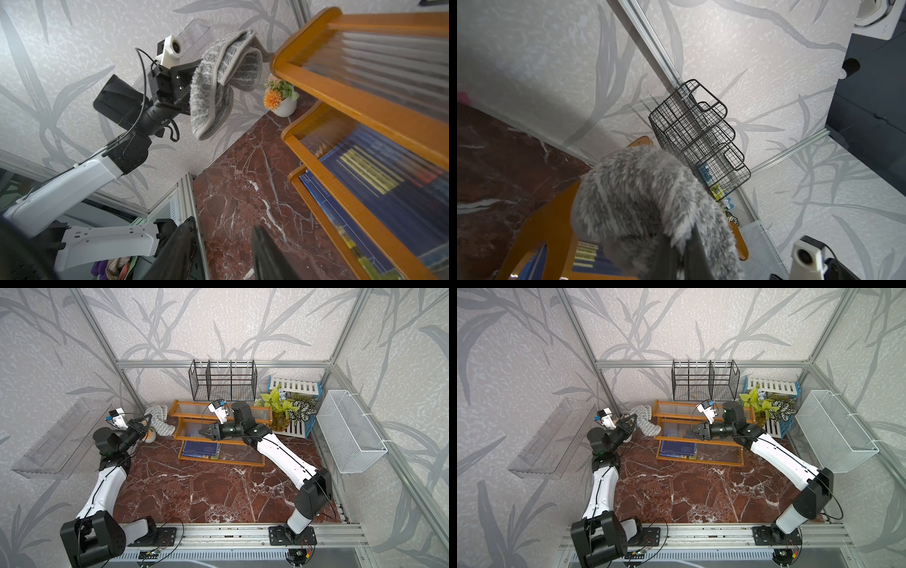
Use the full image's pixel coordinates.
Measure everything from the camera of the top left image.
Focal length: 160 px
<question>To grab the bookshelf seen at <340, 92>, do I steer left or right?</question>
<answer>right</answer>
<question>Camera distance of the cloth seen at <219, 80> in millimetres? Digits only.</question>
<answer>218</answer>
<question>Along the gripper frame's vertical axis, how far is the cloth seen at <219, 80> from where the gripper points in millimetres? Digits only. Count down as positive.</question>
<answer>-60</answer>
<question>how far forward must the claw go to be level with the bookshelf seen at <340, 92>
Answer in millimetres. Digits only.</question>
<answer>92</answer>
